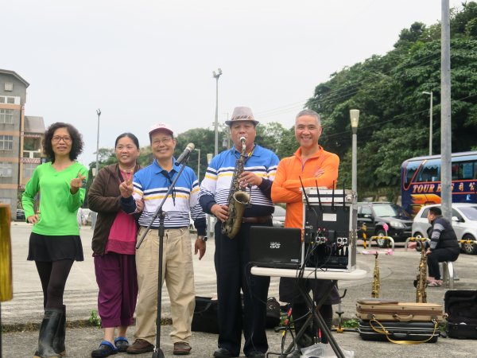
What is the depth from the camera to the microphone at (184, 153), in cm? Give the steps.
Opposite edges: (193, 143), (177, 165)
True size across the view ≈ 22.9 cm
Size in pixels = √((193 - 177)² + (165 - 143)²) = 27 px
Focal length ≈ 670 px
Distance from the camera = focal length · true size / size in pixels = 670 · 22.9 / 27 = 568.3 cm
